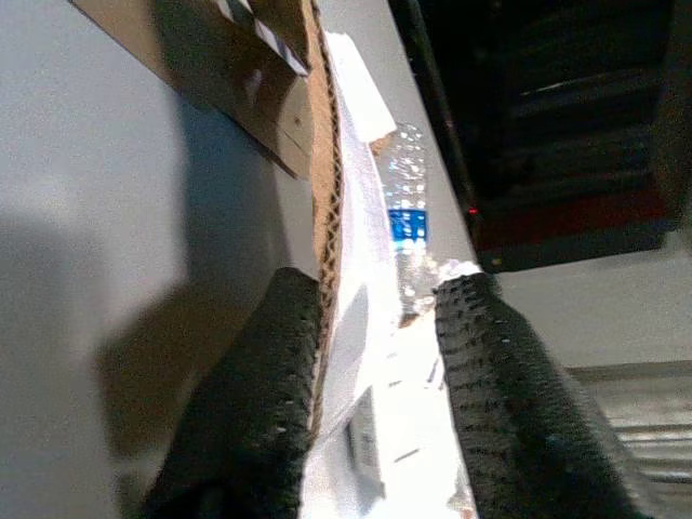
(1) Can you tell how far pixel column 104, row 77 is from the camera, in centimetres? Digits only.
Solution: 11.4
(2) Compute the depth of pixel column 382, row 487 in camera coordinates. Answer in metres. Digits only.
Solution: 0.223
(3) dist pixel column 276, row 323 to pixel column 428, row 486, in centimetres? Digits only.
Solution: 20.4
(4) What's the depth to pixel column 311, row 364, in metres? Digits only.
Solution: 0.074
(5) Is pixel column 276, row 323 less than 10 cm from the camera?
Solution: Yes.
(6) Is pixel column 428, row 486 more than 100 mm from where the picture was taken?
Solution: Yes.
